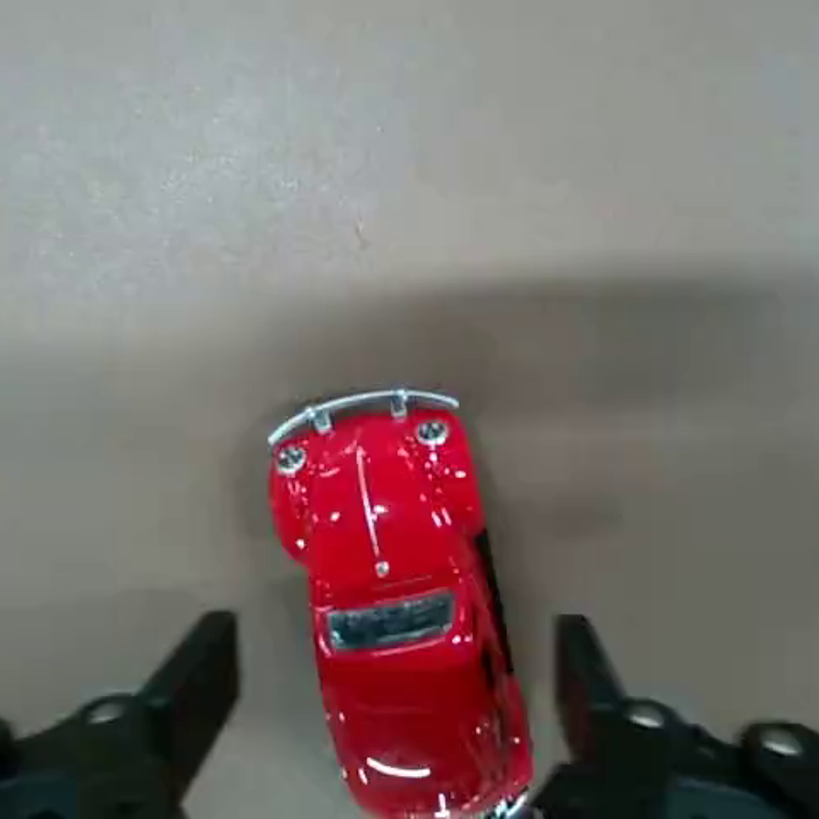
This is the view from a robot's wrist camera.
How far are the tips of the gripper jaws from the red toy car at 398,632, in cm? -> Around 2.7 cm.
